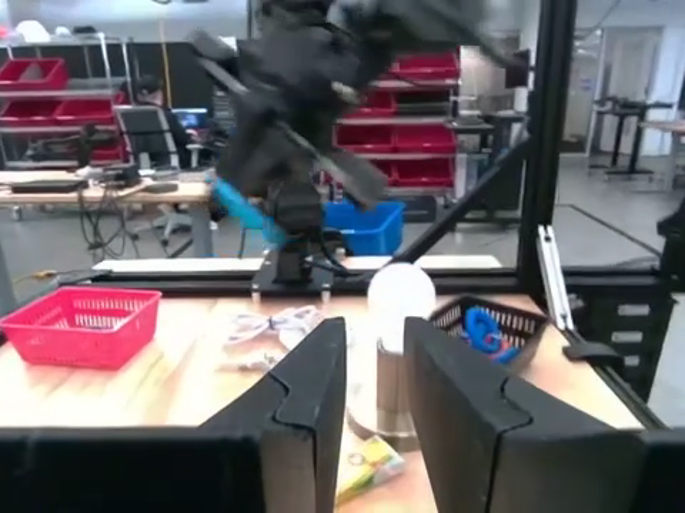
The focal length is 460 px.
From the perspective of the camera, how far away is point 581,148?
5.113 meters

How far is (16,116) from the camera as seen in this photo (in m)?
4.343

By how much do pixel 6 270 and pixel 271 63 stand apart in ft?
9.540

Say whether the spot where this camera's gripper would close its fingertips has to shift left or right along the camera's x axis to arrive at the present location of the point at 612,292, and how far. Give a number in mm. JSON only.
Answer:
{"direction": "right", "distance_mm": 399}

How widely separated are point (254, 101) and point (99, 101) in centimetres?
478.8

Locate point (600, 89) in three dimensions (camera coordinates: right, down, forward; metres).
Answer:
(2.702, -1.760, 4.871)

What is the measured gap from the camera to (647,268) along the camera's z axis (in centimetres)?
74.0

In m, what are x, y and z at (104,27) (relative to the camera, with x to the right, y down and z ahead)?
(-2.344, -2.257, 4.492)

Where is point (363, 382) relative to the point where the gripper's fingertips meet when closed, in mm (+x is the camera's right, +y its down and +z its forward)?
(12, 107, 353)

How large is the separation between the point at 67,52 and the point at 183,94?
3.865 ft

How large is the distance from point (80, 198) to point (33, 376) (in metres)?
1.624

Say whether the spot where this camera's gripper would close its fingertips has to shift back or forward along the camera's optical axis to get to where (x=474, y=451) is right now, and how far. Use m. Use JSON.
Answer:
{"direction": "back", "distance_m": 0.044}

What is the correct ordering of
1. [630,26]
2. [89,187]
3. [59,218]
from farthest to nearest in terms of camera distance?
[630,26], [59,218], [89,187]

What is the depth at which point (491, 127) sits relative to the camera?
12.861 ft

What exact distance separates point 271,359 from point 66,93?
15.726 feet

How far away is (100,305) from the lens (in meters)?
0.612

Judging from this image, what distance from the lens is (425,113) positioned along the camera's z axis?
13.826 ft

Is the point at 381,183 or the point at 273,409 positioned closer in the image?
the point at 273,409

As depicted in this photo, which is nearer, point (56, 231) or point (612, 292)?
point (612, 292)

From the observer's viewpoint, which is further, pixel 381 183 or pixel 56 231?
pixel 56 231

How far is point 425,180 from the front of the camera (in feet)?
14.601

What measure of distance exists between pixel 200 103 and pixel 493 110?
111.52 inches

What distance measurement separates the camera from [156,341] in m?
0.596

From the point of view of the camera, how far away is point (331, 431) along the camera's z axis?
79 mm

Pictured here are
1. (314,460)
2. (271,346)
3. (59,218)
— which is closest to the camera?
(314,460)

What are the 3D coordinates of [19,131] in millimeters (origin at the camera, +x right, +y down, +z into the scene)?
(-3045, -1175, 4266)

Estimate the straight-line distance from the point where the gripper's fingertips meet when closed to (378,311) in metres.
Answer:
0.287
